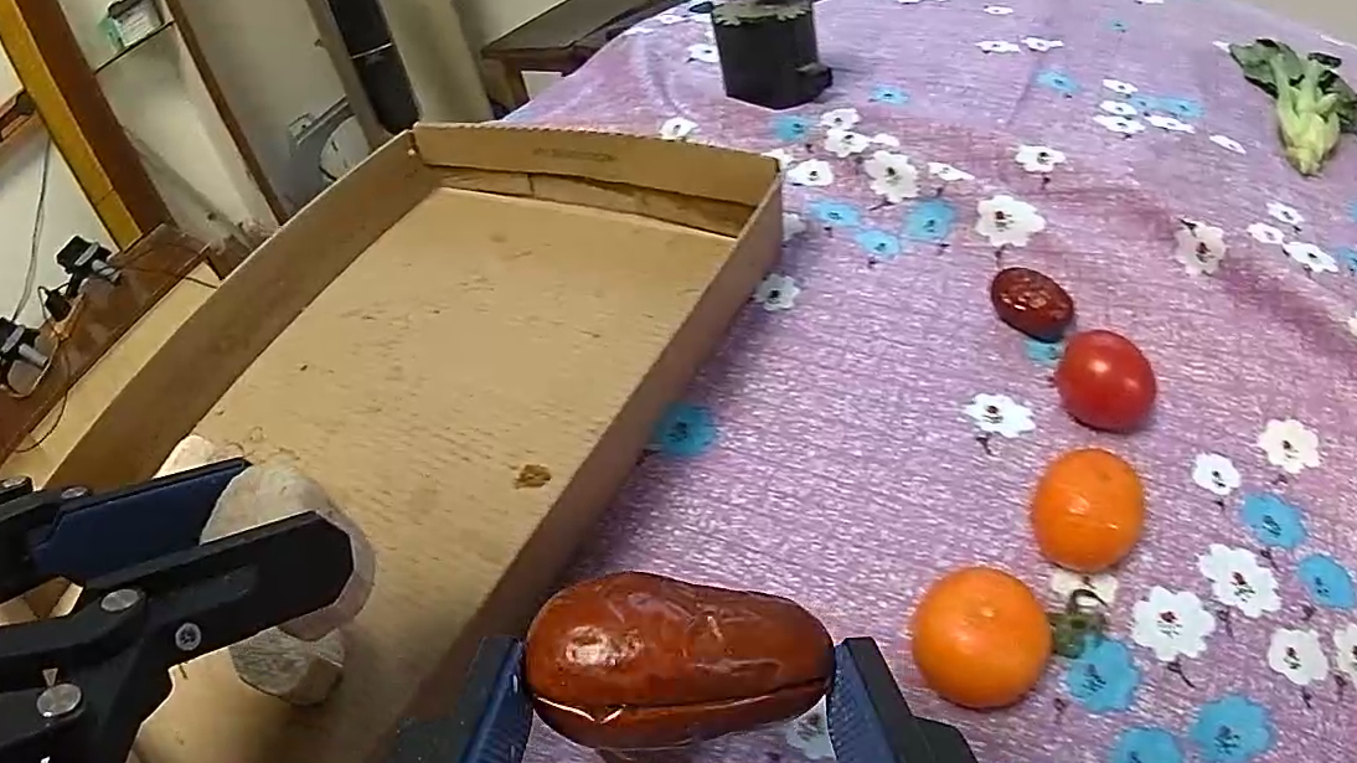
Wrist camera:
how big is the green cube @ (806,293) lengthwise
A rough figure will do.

not in the image

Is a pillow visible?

no

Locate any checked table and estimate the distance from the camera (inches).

not in frame

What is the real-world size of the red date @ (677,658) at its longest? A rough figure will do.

~2 inches

